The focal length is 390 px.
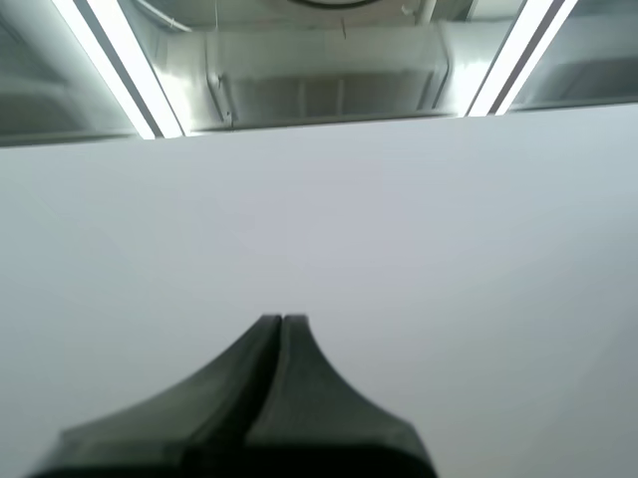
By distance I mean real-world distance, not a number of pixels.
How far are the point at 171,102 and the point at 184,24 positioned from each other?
0.413m

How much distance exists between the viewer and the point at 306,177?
60.8 cm

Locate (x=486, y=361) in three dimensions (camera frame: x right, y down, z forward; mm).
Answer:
(210, 162, 503)

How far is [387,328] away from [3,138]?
2647 millimetres

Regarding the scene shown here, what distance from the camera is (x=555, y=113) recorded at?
652 millimetres

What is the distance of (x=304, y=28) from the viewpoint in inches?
77.76

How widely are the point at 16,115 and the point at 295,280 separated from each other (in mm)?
2376

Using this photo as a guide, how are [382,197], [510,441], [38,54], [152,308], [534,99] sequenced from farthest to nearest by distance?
[534,99] > [38,54] > [382,197] > [152,308] > [510,441]

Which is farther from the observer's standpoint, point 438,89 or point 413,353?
point 438,89

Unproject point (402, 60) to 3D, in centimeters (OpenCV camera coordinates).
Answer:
(40.6, -95.0, 205.8)

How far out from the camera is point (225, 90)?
7.050 ft

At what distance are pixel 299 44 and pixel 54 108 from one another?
1.384 meters

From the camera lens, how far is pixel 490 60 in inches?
81.95

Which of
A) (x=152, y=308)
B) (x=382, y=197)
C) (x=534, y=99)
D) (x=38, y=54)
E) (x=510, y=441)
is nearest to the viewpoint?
(x=510, y=441)

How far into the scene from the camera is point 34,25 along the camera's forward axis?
5.670 ft

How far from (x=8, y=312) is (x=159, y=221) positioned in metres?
0.232

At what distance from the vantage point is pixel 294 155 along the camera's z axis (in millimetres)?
624

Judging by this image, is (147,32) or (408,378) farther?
(147,32)

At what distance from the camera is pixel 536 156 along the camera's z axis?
618 millimetres

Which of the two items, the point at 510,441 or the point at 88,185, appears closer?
the point at 510,441

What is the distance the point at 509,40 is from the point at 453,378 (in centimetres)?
181.3

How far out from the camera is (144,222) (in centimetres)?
58.1

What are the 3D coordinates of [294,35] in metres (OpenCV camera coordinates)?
(-0.162, -1.041, 1.976)
